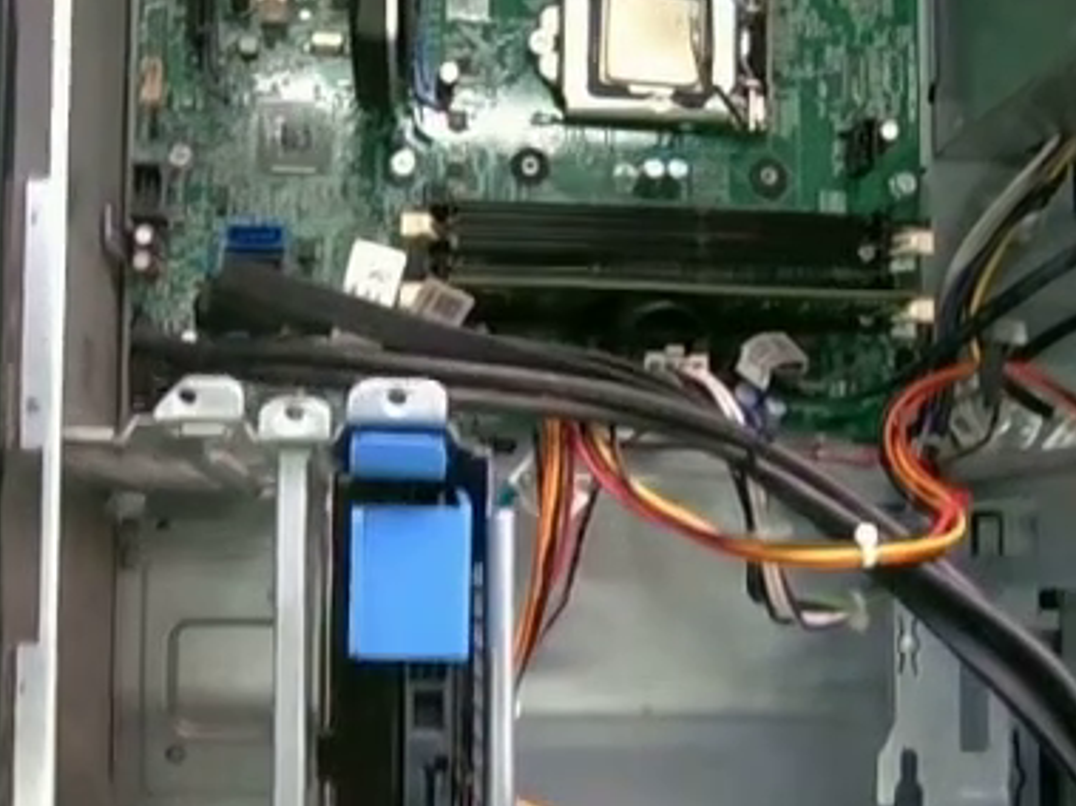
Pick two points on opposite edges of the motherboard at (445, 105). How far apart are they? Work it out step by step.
Actual size ~ 24.4 cm
Endpoints: (132, 105), (918, 105)
Apparent size = 918 - 132 = 786 px
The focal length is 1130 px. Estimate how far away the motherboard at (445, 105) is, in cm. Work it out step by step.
Depth = focal length * actual size / apparent size = 1130 * 24.4 / 786 = 35.1 cm
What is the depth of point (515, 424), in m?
0.287
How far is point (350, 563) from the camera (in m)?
0.194
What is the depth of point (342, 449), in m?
0.199
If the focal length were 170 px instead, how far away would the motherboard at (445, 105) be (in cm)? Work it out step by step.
Depth = focal length * actual size / apparent size = 170 * 24.4 / 786 = 5.3 cm
